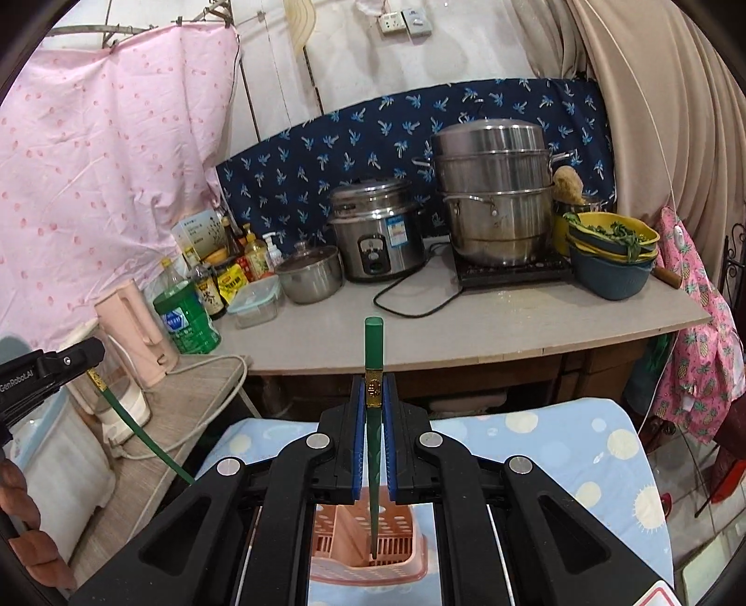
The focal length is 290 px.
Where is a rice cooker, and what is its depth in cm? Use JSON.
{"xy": [374, 219], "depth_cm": 68.3}
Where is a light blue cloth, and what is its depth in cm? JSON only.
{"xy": [583, 443], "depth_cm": 28.0}
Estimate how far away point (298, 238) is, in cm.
111.1
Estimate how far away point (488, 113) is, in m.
0.695
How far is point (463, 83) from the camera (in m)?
0.654
